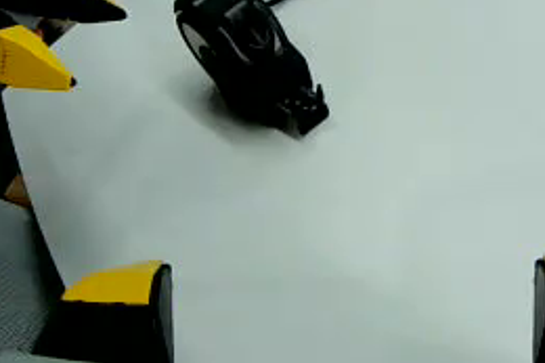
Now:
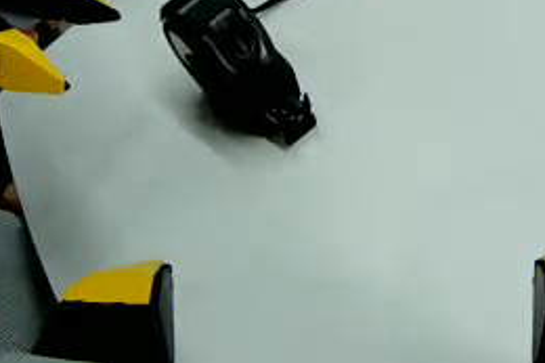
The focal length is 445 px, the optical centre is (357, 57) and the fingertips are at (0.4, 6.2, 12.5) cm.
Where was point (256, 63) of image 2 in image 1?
[270, 54]
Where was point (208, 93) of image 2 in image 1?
[220, 85]
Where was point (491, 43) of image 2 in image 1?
[497, 36]
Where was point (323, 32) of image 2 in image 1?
[333, 26]
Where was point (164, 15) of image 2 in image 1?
[178, 7]
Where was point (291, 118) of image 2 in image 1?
[304, 108]
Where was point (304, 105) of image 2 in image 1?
[317, 96]
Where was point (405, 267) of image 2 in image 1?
[407, 267]
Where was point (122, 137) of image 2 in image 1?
[126, 135]
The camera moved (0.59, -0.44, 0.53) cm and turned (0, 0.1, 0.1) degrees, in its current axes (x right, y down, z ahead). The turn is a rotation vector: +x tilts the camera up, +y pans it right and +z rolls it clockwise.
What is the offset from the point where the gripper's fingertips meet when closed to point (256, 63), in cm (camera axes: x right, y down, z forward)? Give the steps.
Same point in image 1: (270, 54)
Lens distortion: too large to triangulate
Estimated depth ≈ 25.8 cm
Right of the camera = (x - centre x) · depth / focal length = (256 - 357) · 25.8 / 445 = -5.9 cm
Down from the camera = (y - centre y) · depth / focal length = (63 - 57) · 25.8 / 445 = 0.3 cm
From the fingertips = (right, down, depth) - fingertips = (-5.9, 0.3, 25.8) - (0.4, 6.2, 12.5) = (-6.3, -5.9, 13.3) cm
Between the fingers? no
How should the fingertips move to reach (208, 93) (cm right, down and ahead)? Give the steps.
Same point in image 1: (220, 85)
Lens distortion: too large to triangulate
Estimated depth ≈ 29.0 cm
Right of the camera ≈ -10.1 cm
Down from the camera ≈ 2.4 cm
From the fingertips = (right, down, depth) - fingertips = (-10.1, 2.4, 29.0) - (0.4, 6.2, 12.5) = (-10.5, -3.8, 16.5) cm
Between the fingers? no
